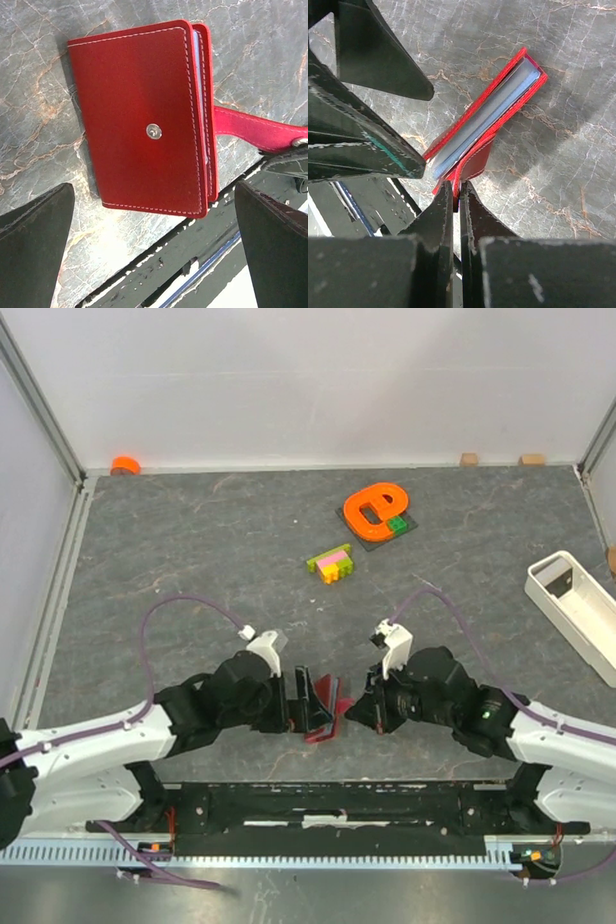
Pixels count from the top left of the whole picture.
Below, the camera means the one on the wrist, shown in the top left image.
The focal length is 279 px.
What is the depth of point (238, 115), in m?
0.15
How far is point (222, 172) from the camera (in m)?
0.27
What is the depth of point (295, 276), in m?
0.08
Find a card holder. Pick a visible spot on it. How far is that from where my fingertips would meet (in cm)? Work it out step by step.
Where the fingertips would meet: pixel (153, 189), depth ~ 14.9 cm
Card holder: pixel (144, 122), depth ~ 15.3 cm
Forward = object depth - fingertip depth = 15.3 - 14.9 = 0.4 cm
Right of the fingertips ~ -0.5 cm
Down from the fingertips ~ -3.7 cm
Straight-line distance = sqrt(forward**2 + right**2 + down**2) = sqrt(0.4**2 + (-0.5)**2 + (-3.7)**2) = 3.8 cm
